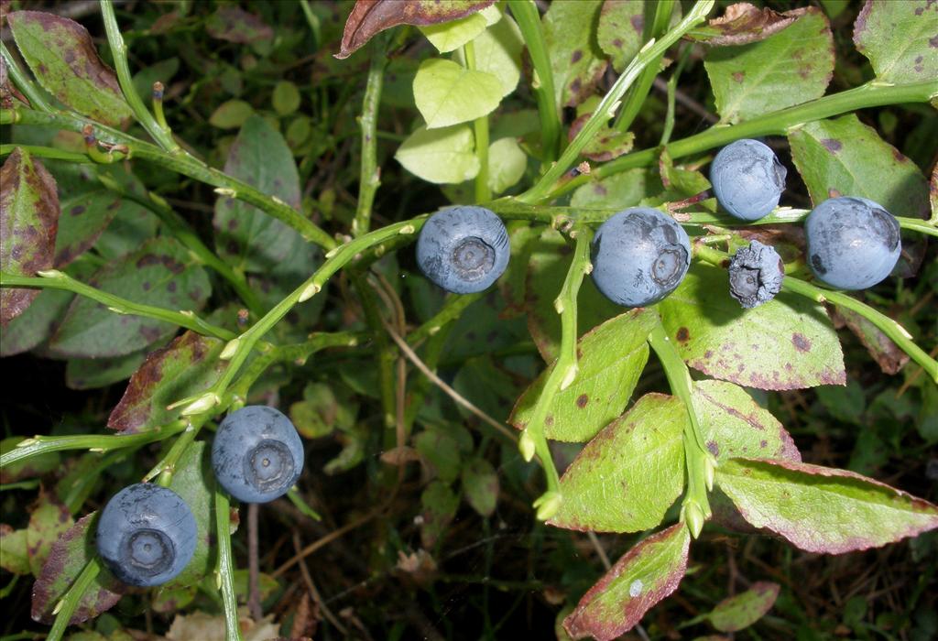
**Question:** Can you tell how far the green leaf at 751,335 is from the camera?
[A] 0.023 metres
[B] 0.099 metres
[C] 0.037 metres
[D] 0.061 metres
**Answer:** B

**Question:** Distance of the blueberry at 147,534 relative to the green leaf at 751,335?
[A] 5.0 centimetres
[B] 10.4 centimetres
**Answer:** A

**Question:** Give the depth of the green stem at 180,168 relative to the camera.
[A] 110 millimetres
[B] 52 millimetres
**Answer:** A

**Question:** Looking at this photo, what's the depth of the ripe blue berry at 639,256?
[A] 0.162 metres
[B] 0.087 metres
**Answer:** B

